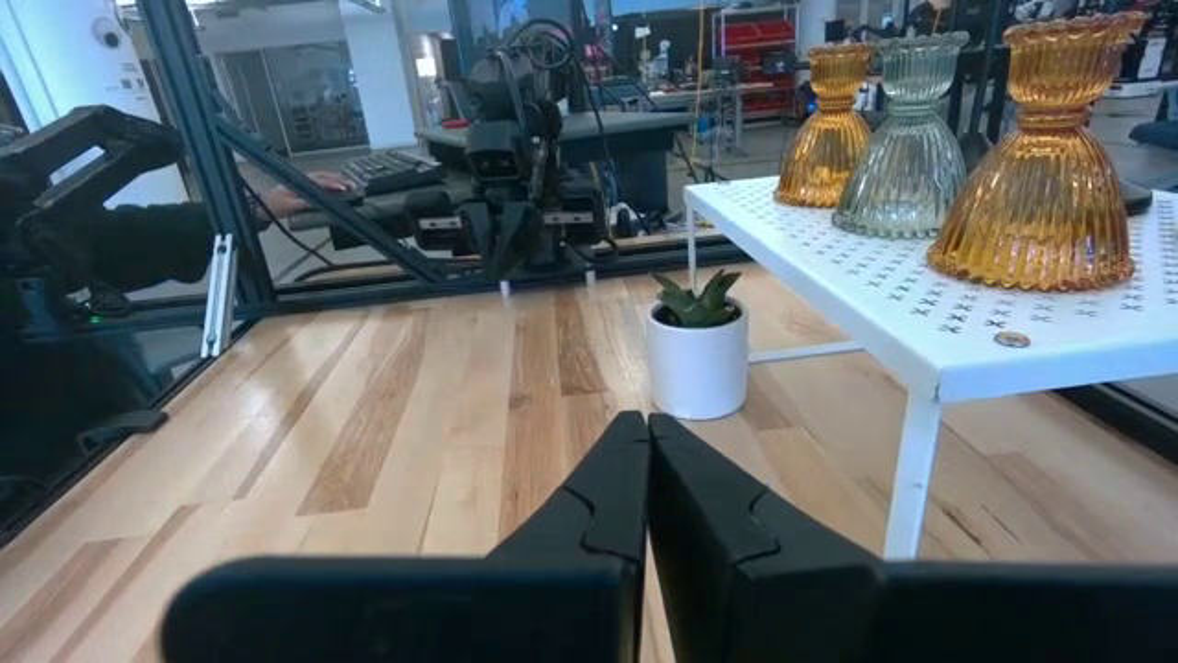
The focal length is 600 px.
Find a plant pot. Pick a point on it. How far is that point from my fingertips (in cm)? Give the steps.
Where the fingertips would meet: pixel (647, 437), depth ≈ 10.9 cm
Plant pot: pixel (696, 358), depth ≈ 41.9 cm
Forward = object depth - fingertip depth = 41.9 - 10.9 = 31.0 cm
Right of the fingertips ≈ 6.4 cm
Down from the fingertips ≈ -0.2 cm
Distance = sqrt(forward^2 + right^2 + down^2) = sqrt(31.0^2 + 6.4^2 + (-0.2)^2) = 31.7 cm
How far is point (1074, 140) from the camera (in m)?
0.220
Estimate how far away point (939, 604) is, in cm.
3.5
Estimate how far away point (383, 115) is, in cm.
405.1
